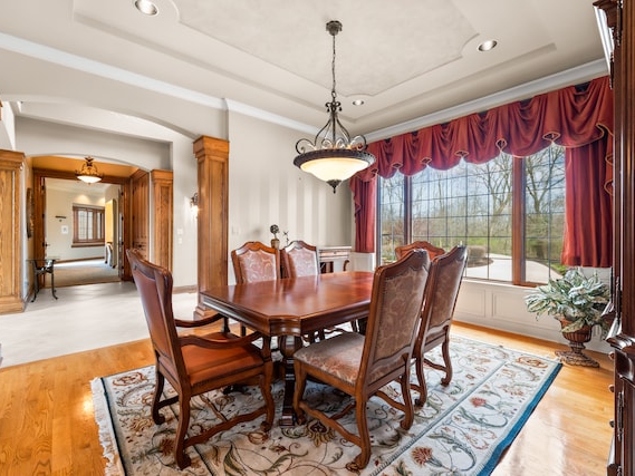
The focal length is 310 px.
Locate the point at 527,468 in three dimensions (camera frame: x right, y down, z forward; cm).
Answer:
(103, 113, 153)

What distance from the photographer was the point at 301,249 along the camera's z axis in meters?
3.45

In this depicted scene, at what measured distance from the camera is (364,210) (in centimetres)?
516

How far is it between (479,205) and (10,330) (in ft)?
19.0

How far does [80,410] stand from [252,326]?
1341mm

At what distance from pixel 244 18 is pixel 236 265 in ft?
6.70

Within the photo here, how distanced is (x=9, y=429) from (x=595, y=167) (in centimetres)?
490

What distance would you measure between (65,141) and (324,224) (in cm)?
434

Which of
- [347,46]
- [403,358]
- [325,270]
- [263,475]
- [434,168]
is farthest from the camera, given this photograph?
[325,270]

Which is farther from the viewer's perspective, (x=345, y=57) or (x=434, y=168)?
(x=434, y=168)

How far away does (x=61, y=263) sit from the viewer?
34.8 feet

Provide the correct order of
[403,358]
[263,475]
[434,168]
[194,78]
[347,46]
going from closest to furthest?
[263,475]
[403,358]
[347,46]
[194,78]
[434,168]

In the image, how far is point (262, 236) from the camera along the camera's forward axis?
4347mm

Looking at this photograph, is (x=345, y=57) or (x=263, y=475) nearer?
(x=263, y=475)

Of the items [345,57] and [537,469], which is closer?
[537,469]

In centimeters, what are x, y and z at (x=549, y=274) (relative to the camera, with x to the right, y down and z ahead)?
(255, 40, 343)

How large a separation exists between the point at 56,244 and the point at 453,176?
1235cm

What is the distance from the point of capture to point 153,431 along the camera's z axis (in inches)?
69.6

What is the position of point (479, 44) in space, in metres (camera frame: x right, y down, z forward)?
(1.41, -1.69, 2.71)

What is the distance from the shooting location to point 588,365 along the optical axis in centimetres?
267

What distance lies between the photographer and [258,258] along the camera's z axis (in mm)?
3052

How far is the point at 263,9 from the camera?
2.33 m

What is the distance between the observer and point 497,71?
3.16m
